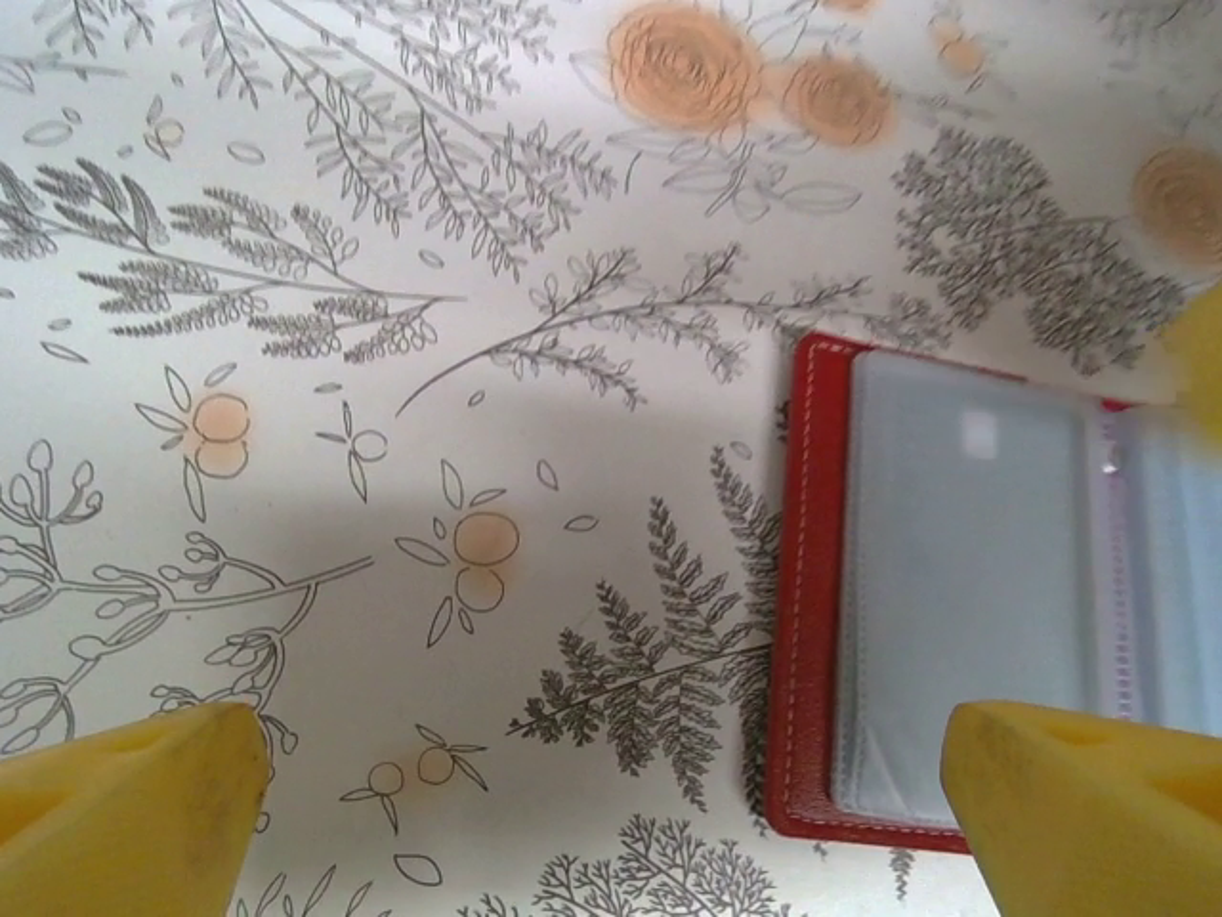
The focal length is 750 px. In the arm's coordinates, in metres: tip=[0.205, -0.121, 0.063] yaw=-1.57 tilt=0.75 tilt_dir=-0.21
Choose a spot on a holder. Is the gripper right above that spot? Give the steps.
Holder: at (955, 612)
Where the gripper would land: (577, 712)
Error right in the picture: about 0.076 m
Error up in the picture: about 0.018 m
Picture right, in the arm's axes = (cos(yaw), sin(yaw)) = (cos(-1.57), sin(-1.57)) = (0.001, -1.000)
Picture up, in the arm's axes = (-sin(yaw), cos(yaw)) = (1.000, 0.001)
Move = error right * picture right + error up * picture up = 0.076 * (0.001, -1.000) + 0.018 * (1.000, 0.001) = (0.018, -0.076) m
Goal = tip + move = (0.205, -0.121) + (0.018, -0.076) = (0.223, -0.197) m
Length of the move = sqrt(0.018^2 + (-0.076)^2) = 0.078 m
Lined up (within 0.02 m)? 0.078 >= 0.02, so no
